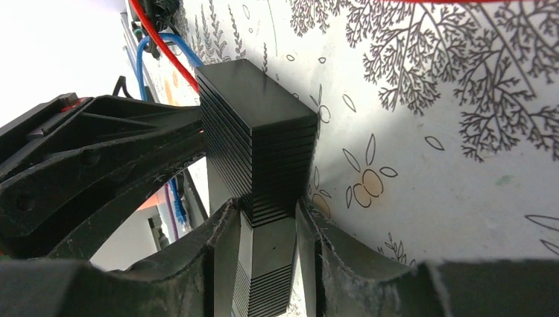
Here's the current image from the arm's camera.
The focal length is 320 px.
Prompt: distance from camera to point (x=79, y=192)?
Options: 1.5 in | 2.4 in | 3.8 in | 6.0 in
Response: 6.0 in

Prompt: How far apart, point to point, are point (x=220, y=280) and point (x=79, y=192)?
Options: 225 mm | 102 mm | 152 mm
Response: 102 mm

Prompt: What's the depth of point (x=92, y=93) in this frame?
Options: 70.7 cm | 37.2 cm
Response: 70.7 cm

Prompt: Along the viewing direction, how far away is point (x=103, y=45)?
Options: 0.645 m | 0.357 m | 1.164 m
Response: 0.645 m

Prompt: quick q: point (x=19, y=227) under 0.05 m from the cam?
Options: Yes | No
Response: No

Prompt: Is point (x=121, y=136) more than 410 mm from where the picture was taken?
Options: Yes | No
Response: No

